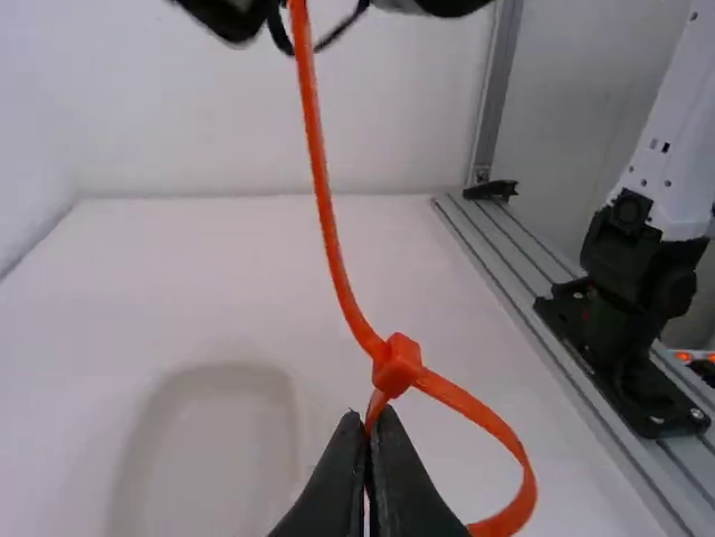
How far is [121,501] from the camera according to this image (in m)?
0.321

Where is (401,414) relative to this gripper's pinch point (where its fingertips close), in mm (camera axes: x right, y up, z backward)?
(33, -104, -331)

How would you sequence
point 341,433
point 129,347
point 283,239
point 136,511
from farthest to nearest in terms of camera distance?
point 283,239, point 129,347, point 136,511, point 341,433

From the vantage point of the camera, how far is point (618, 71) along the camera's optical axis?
2.836ft

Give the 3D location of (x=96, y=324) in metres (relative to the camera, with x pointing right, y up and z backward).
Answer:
(-0.323, -0.062, -0.516)

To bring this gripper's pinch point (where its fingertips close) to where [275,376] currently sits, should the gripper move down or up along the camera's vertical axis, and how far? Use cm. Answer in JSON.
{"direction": "down", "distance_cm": 6.4}

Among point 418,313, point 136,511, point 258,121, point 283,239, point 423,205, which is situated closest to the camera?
point 136,511

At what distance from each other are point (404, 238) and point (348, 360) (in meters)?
0.321

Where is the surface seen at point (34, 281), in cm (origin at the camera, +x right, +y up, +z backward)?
(-45.3, -1.2, -58.6)

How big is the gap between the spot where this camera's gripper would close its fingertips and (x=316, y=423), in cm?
33.8

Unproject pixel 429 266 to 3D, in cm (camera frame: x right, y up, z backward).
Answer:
(9.6, 0.9, -67.7)

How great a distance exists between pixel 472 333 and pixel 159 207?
61.9cm

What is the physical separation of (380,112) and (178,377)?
2.065 ft

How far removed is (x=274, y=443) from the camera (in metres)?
0.384

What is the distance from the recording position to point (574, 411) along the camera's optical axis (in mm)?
441

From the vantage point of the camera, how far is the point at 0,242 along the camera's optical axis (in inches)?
24.36

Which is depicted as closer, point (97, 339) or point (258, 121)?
point (97, 339)

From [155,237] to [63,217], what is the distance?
201mm

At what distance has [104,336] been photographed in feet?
1.638

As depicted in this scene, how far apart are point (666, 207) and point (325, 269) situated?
0.435m

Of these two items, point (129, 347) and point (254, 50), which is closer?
point (129, 347)

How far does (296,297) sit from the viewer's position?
58.7cm

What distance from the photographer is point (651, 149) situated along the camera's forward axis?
342 millimetres

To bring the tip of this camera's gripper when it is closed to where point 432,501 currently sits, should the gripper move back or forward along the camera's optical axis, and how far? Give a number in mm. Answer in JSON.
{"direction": "back", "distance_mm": 37}

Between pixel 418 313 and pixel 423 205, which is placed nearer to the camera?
pixel 418 313

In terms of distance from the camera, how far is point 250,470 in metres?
0.363
